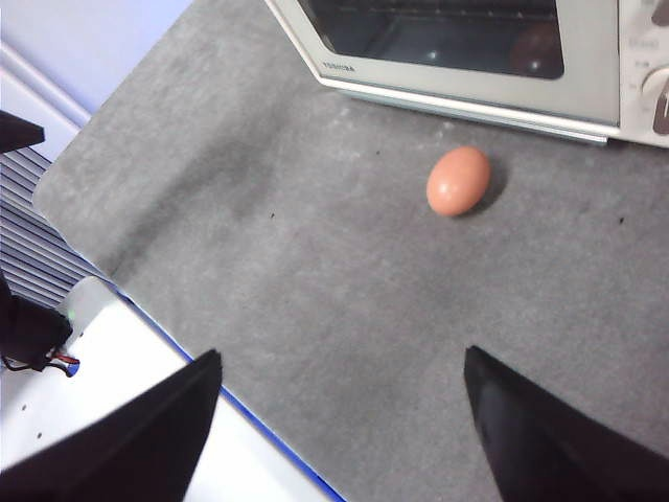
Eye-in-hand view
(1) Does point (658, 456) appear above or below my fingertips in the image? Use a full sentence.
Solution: In the image, point (658, 456) is below the fingertips.
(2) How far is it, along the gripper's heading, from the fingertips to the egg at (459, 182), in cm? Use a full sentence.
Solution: In the gripper's forward direction, the gap from the tips to the egg at (459, 182) measures 24.0 centimetres.
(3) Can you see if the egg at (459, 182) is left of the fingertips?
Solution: nope
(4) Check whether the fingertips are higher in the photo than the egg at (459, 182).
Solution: Nope.
